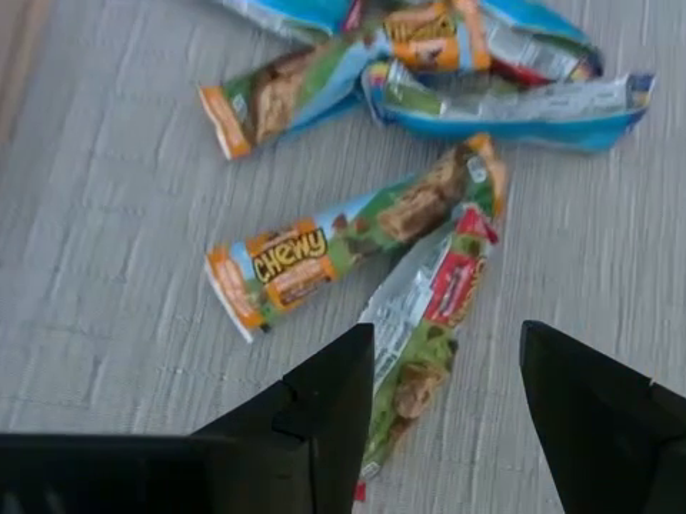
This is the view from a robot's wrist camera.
TCP to the silver-and-red bar located at (429, 321) along tool axis - 7.9 cm
the orange bar located at (345, 243) side relative to gripper (left/right) - Left
remaining end effector advance to the orange bar located at (345, 243) - 8.9 cm
